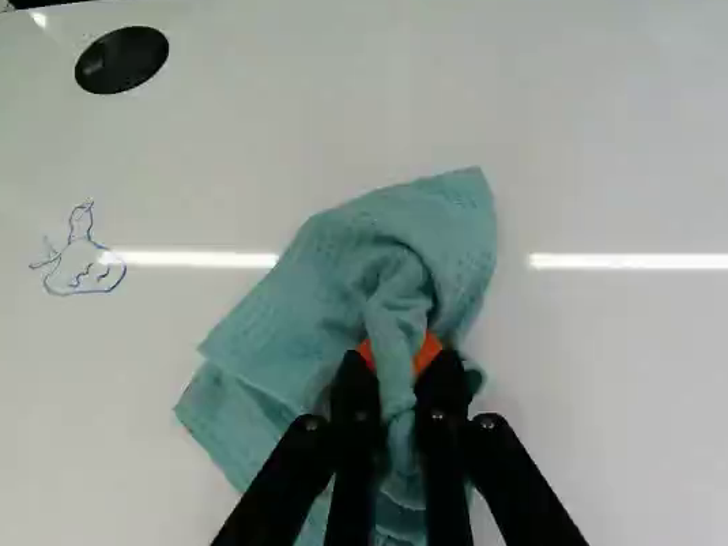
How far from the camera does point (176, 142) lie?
288mm

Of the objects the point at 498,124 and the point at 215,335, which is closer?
the point at 215,335

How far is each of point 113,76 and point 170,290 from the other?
9.08 inches

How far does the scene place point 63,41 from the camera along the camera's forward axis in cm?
35.2

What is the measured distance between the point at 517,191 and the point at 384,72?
0.16 m

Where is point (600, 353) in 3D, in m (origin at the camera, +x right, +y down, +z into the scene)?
(0.151, 0.051, 0.189)

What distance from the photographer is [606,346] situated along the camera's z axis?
190 mm

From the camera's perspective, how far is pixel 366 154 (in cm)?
26.3

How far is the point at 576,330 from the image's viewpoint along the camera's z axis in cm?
19.6

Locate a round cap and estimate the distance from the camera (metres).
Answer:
(121, 60), 0.331 metres

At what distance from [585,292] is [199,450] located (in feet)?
0.86

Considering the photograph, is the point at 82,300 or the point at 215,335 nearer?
the point at 215,335

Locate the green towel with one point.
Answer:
(320, 301)

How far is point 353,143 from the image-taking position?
269 millimetres

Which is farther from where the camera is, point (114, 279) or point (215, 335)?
point (114, 279)

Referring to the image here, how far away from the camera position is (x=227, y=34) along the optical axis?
329mm

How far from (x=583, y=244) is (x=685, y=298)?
7.5 cm

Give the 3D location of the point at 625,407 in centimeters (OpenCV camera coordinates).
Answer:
(15.8, 8.2, 17.6)

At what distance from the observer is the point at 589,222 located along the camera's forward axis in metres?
0.22
